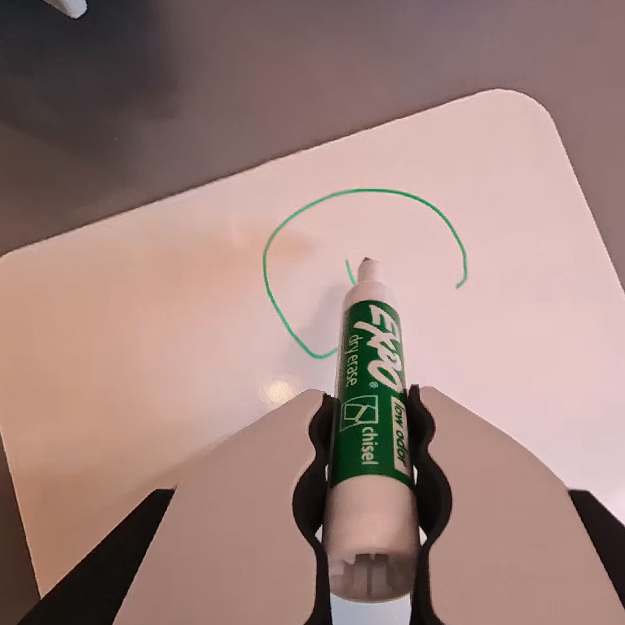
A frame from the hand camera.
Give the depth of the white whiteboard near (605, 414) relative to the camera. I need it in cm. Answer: 18.1
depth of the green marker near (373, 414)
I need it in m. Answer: 0.111
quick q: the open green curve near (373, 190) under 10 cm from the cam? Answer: no
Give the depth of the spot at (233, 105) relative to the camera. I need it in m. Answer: 0.245
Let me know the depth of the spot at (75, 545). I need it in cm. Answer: 19.2
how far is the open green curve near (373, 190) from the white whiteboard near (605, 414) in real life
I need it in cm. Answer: 11.9
